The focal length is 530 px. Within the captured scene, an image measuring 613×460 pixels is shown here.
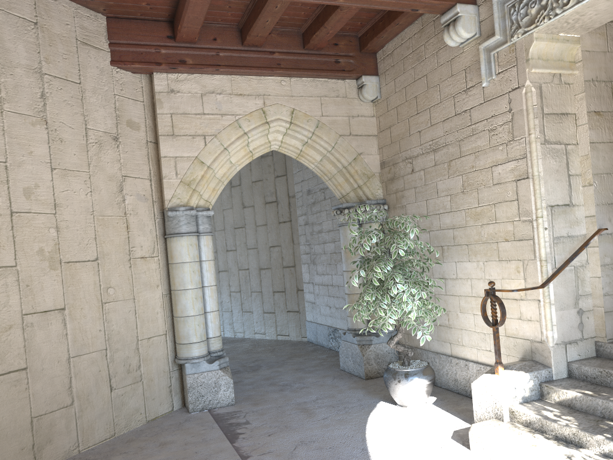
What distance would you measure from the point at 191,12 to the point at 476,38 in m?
2.12

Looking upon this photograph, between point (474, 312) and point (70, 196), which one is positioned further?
point (474, 312)

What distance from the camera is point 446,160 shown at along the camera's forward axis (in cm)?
430

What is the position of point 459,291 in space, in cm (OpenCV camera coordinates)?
(124, 30, 429)

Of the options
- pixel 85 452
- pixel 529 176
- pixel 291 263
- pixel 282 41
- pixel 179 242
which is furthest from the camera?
pixel 291 263

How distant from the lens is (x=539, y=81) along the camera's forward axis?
11.4ft

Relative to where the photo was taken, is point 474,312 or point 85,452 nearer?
point 85,452

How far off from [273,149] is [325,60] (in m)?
0.96

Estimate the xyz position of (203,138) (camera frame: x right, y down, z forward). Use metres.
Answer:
(-0.91, -1.03, 4.69)

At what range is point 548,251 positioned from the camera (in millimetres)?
3464

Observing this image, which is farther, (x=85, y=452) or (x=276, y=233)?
(x=276, y=233)

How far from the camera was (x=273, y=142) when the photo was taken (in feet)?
16.7

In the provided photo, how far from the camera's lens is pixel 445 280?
4.45 metres

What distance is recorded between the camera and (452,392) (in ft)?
14.6

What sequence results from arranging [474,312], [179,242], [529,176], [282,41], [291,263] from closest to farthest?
[529,176]
[474,312]
[179,242]
[282,41]
[291,263]

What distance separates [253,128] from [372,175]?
4.16ft

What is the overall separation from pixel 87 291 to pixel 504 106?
3.27 meters

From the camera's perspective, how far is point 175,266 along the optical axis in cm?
456

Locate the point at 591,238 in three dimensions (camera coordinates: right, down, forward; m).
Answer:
(1.83, -0.10, 3.42)

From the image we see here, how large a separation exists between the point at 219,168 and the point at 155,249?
0.94 metres

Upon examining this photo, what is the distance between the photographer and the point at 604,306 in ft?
11.5

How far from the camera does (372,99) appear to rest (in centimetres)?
517

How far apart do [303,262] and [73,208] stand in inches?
161
